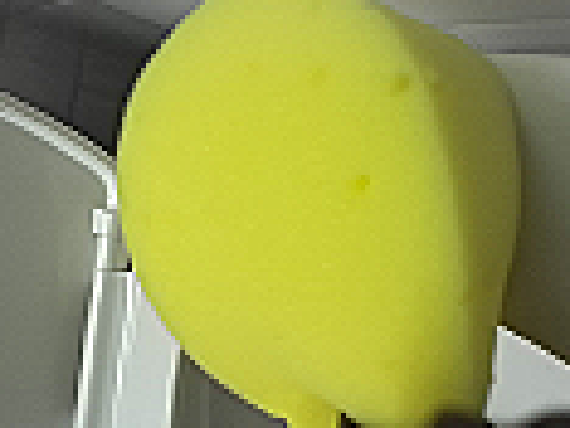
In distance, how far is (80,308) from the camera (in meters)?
0.321

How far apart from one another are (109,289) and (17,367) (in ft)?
0.269

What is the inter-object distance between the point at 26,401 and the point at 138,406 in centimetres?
8.1

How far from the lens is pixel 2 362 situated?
303 millimetres

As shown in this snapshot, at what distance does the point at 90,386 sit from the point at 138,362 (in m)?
0.042

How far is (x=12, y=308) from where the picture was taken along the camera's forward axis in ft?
0.999

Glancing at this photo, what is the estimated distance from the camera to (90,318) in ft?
1.025

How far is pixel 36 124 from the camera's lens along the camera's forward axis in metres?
0.290

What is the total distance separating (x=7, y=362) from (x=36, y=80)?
39.5 cm

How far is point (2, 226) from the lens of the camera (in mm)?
298

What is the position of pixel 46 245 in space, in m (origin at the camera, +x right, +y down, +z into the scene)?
(-0.167, 0.022, 0.310)

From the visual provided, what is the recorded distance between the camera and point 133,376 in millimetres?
303

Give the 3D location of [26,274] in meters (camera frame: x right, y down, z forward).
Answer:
(-0.178, 0.042, 0.307)

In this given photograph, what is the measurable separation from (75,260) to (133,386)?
0.326 feet

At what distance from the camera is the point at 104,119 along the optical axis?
59.5 cm

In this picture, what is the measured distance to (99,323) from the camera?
30.7 cm

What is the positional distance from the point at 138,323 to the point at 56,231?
3.47 inches

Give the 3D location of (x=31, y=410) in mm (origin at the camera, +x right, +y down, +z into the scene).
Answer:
(-178, 139, 311)
